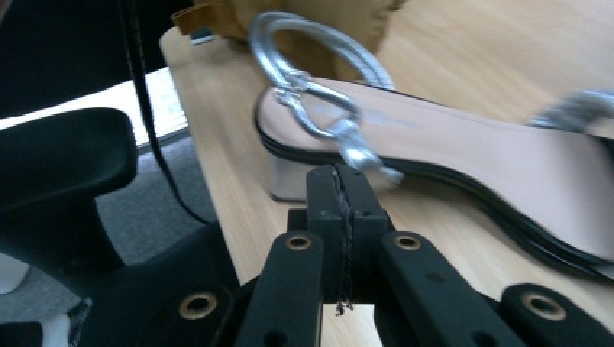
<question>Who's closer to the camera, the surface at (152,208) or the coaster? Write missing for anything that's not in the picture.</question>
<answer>missing</answer>
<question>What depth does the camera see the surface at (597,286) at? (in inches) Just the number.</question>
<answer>5.8</answer>
